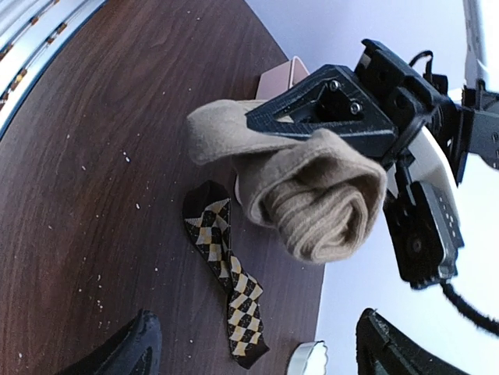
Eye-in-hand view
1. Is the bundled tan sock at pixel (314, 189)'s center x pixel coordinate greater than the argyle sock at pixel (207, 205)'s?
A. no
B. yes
B
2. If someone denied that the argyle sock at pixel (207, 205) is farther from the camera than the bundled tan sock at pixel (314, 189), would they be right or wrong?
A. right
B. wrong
B
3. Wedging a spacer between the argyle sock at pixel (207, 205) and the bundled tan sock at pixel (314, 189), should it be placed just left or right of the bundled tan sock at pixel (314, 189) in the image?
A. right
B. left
B
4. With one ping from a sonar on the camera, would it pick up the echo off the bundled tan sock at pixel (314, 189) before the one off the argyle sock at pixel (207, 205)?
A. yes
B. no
A
